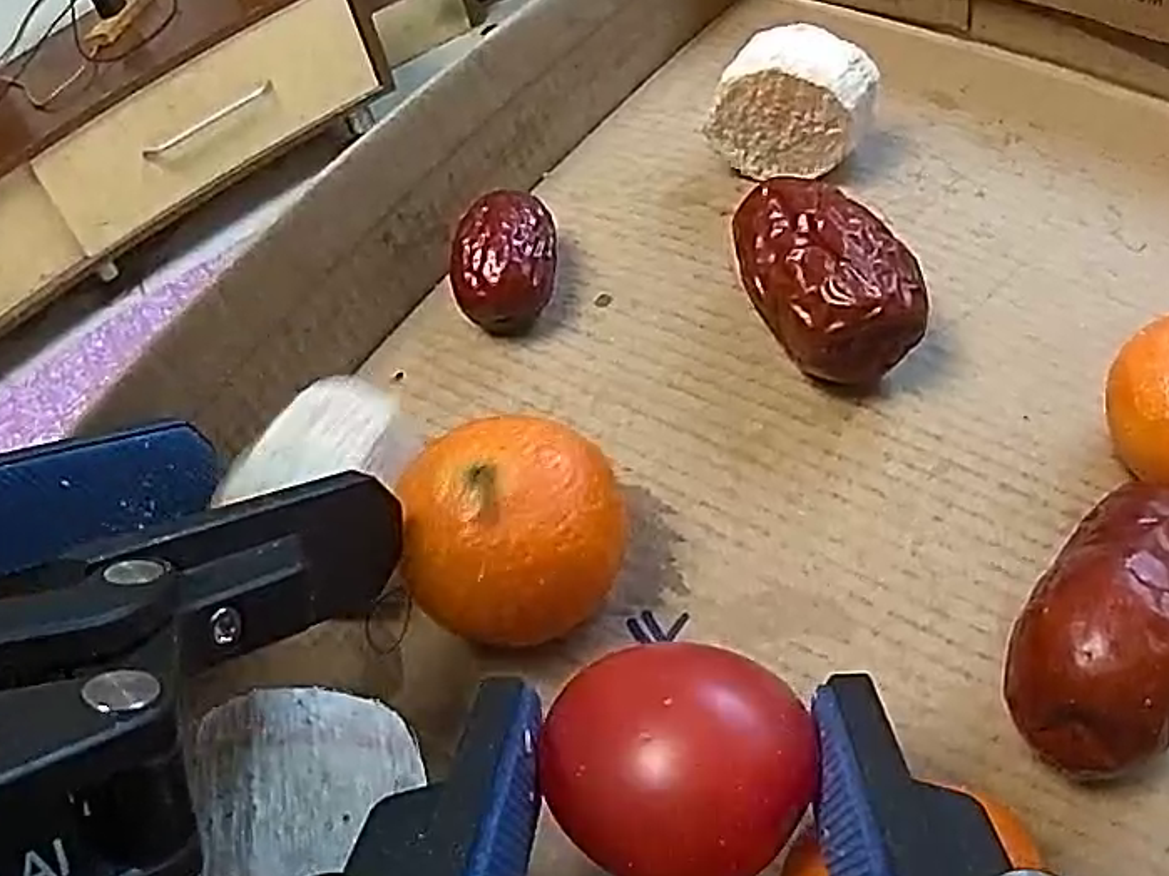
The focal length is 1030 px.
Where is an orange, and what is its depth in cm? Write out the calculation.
Location: (515, 525)
Opposite edges: (506, 416), (522, 648)
Apparent size = √((522 − 506)² + (648 − 416)²) = 233 px
Physical size ≈ 3.4 cm
Distance from the camera = focal length × physical size ÷ apparent size = 1030 × 3.4 ÷ 233 = 15.0 cm
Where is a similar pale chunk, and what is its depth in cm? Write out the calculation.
Location: (793, 102)
Opposite edges: (719, 81), (865, 128)
Apparent size = √((865 − 719)² + (128 − 81)²) = 153 px
Physical size ≈ 3.2 cm
Distance from the camera = focal length × physical size ÷ apparent size = 1030 × 3.2 ÷ 153 = 21.5 cm
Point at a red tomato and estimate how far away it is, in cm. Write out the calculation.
Location: (673, 751)
Opposite edges: (566, 689), (786, 838)
Apparent size = √((786 − 566)² + (838 − 689)²) = 266 px
Physical size ≈ 2.9 cm
Distance from the camera = focal length × physical size ÷ apparent size = 1030 × 2.9 ÷ 266 = 11.2 cm
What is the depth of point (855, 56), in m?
0.208
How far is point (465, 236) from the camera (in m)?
0.200
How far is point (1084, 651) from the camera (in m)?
0.125
